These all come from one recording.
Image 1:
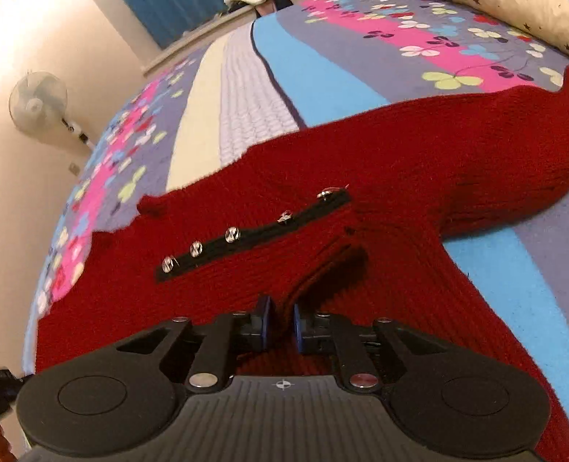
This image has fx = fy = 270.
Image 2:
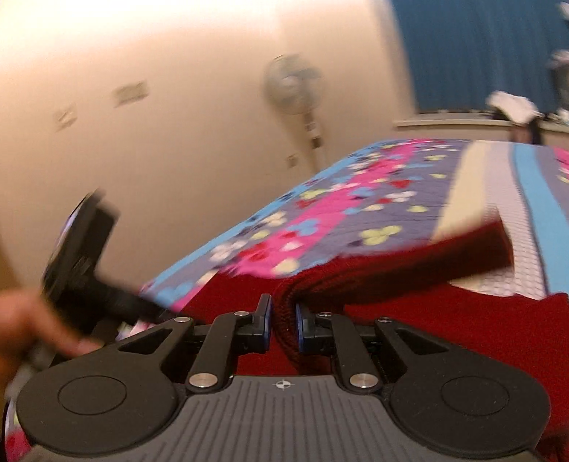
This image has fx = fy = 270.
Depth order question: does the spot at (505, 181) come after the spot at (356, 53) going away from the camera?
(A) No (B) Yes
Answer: (A)
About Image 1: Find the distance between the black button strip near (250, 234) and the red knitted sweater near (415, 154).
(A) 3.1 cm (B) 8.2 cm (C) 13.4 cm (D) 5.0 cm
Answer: (C)
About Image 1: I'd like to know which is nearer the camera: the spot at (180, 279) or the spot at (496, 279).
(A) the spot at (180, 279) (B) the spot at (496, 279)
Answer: (B)
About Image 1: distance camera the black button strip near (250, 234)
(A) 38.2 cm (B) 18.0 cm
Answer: (B)
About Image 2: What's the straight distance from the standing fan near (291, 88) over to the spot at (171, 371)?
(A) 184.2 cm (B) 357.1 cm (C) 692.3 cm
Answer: (A)
